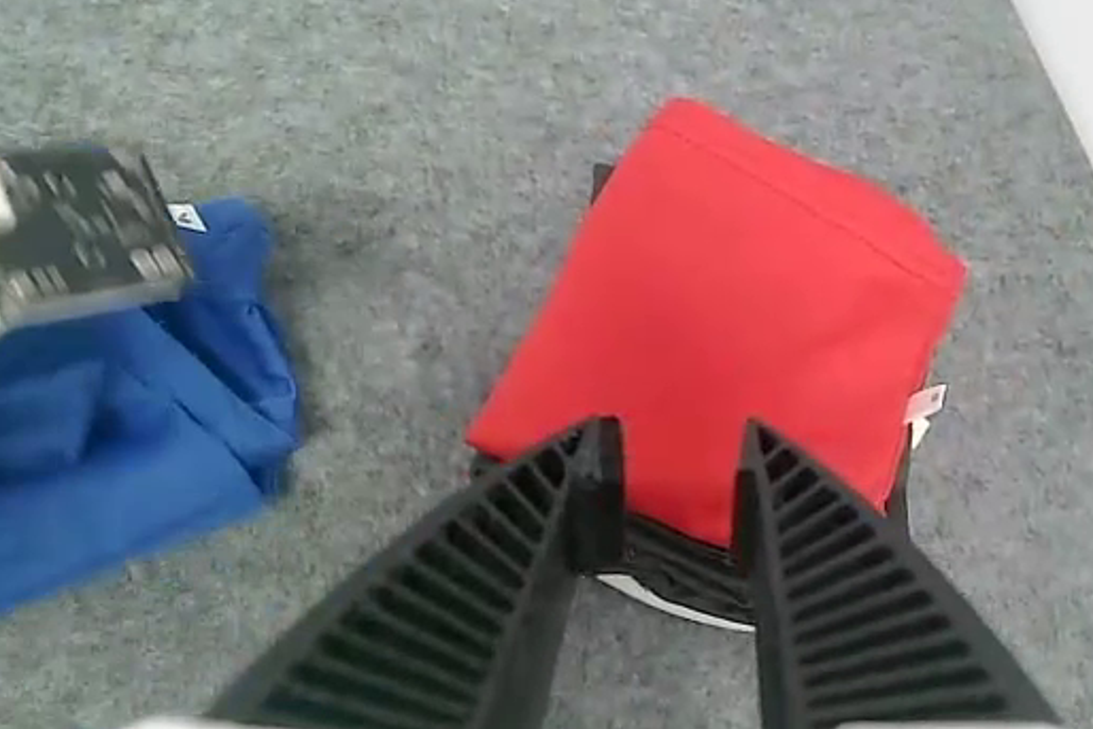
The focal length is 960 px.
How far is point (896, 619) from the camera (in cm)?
9.3
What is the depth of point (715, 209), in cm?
36.9
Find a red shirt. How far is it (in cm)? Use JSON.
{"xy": [724, 292], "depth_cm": 35.5}
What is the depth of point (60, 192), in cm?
22.3
